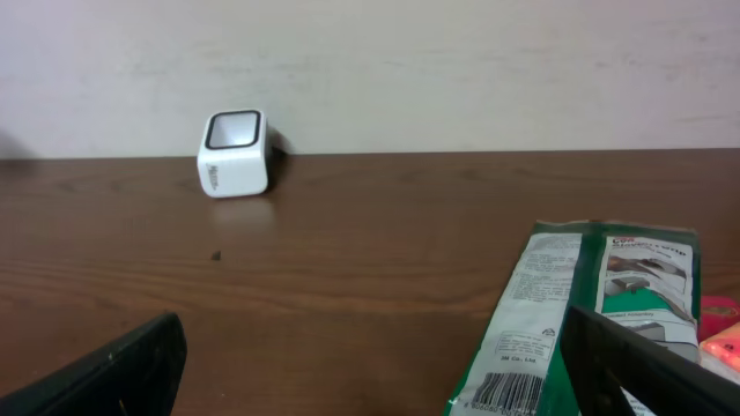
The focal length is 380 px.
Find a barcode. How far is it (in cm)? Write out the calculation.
Pixel: (507, 393)
Edge pixels: (479, 387), (538, 397)
Apparent span = √((538 - 479)² + (397 - 387)²) = 60 px
True span ≈ 3.3 cm
Distance from the camera = focal length · true span / apparent span = 380 · 3.3 / 60 = 20.9 cm
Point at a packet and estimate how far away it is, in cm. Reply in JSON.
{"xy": [613, 267], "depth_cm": 29.2}
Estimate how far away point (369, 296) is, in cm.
33.8
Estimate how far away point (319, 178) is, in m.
0.548
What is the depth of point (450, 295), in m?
0.334
